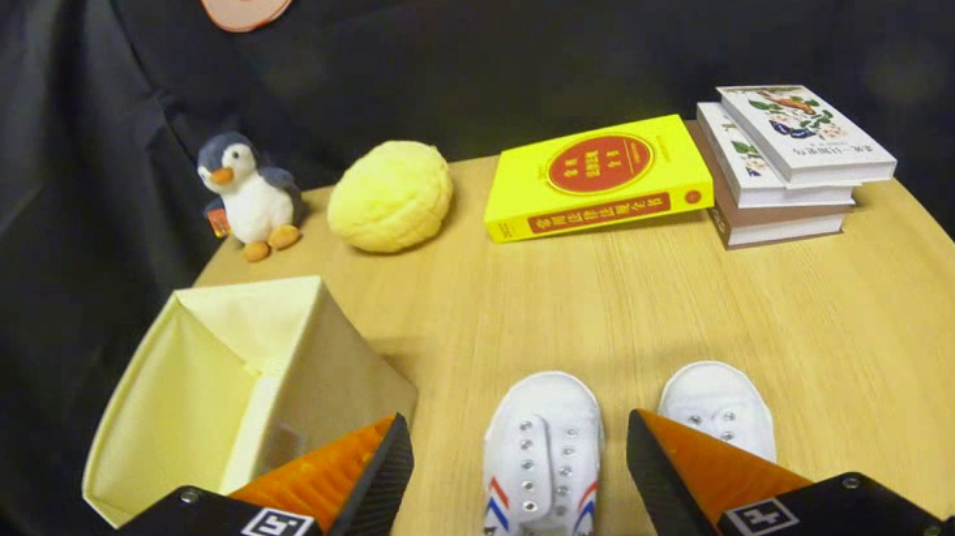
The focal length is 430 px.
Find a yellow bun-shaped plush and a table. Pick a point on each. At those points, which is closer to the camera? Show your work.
Yellow bun-shaped plush: at (390, 196), depth ~ 49.8 cm
Table: at (839, 335), depth ~ 30.5 cm
Depths: 30.5 < 49.8
Closer to the camera: table
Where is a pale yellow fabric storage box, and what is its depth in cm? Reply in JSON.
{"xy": [226, 387], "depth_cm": 34.1}
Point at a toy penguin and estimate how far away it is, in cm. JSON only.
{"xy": [249, 194], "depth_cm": 58.9}
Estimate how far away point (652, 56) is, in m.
0.625
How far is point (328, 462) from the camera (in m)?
0.103
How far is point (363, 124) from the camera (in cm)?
80.6
